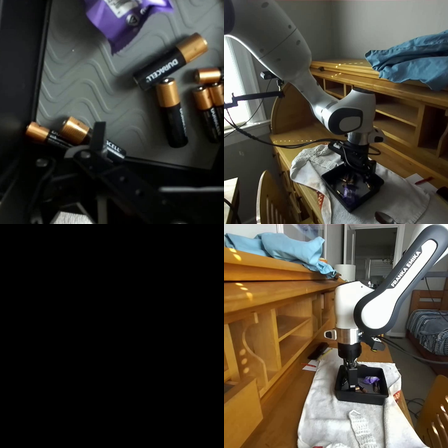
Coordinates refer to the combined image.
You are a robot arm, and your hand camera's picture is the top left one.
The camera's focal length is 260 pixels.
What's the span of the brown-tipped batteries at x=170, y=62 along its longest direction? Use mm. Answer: 49 mm.
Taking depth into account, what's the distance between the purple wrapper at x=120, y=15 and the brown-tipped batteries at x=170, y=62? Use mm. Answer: 43 mm.
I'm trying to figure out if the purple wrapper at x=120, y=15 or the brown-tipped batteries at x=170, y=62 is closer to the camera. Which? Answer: The purple wrapper.
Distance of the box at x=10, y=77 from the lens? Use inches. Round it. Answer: 5 in.
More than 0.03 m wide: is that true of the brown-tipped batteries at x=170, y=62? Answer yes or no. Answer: No.
